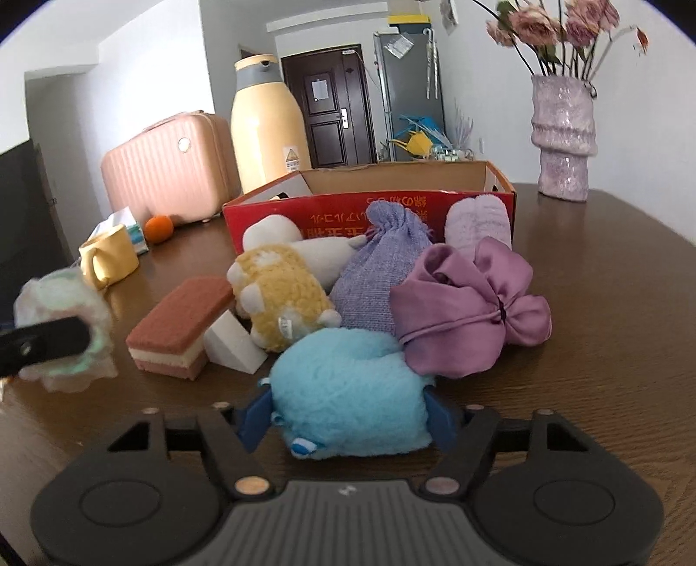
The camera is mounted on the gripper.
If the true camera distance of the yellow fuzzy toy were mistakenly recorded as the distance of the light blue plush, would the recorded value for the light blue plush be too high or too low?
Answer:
Too high.
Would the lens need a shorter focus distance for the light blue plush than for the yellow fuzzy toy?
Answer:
Yes.
